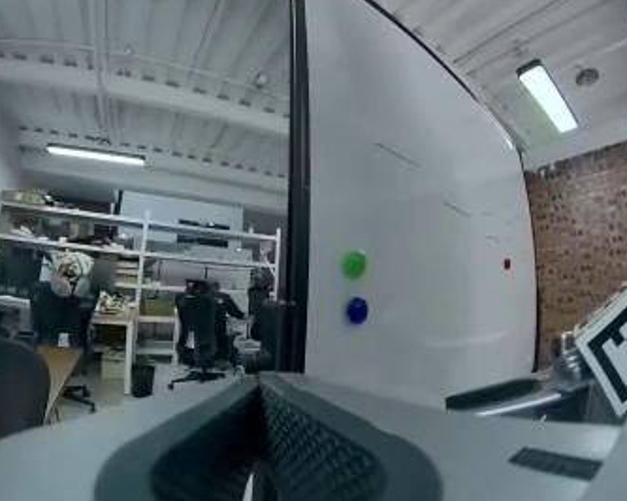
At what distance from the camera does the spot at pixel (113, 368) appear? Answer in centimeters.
246.9 centimeters.

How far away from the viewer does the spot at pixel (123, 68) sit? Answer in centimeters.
192.3 centimeters.

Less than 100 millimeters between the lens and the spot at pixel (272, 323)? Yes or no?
No.

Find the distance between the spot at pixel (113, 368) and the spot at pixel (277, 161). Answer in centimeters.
350.3 centimeters.

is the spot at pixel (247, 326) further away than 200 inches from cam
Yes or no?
No.

